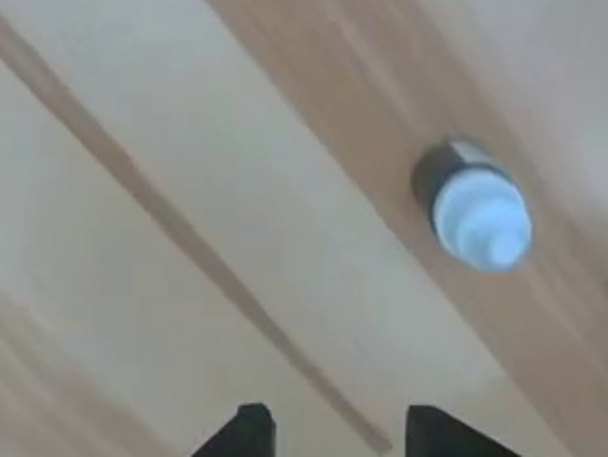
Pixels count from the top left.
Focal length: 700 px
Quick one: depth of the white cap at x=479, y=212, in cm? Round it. 14 cm.
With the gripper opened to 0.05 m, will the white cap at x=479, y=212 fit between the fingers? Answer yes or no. Yes.
